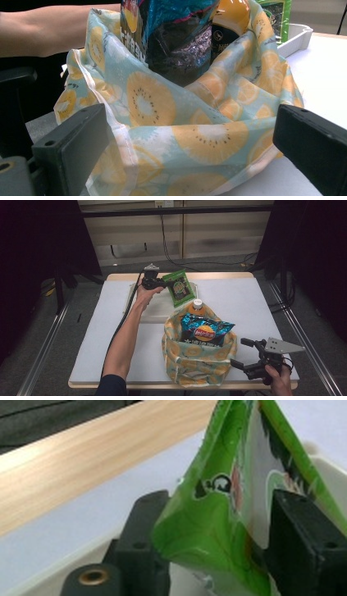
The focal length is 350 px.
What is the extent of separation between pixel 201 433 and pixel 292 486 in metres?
0.146

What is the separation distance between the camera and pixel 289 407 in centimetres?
31.8

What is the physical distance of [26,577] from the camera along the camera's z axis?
176 mm

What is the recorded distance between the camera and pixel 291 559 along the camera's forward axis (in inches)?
3.33

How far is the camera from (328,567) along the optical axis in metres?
0.073

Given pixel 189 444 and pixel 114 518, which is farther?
pixel 189 444

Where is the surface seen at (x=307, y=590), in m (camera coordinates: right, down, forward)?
(0.030, 0.020, 0.077)

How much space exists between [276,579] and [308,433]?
231mm

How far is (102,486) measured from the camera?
224 mm

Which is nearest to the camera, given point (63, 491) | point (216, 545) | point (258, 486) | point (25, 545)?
point (216, 545)

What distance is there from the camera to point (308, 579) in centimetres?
7.6

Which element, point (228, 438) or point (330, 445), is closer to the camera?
point (228, 438)

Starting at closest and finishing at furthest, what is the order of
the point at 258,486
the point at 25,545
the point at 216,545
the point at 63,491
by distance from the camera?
1. the point at 216,545
2. the point at 258,486
3. the point at 25,545
4. the point at 63,491

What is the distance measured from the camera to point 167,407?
322 mm

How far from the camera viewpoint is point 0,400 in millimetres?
1398

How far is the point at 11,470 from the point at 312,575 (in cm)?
22.1

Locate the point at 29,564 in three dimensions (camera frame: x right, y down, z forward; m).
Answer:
(-0.073, 0.034, 0.182)

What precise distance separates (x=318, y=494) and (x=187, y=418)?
17.9 centimetres

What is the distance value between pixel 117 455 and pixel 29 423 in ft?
3.962

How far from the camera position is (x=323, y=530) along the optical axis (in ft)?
0.265

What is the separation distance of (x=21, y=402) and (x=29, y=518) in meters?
1.359

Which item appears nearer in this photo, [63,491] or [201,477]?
[201,477]

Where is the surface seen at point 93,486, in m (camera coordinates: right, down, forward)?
(-0.055, -0.008, 0.243)
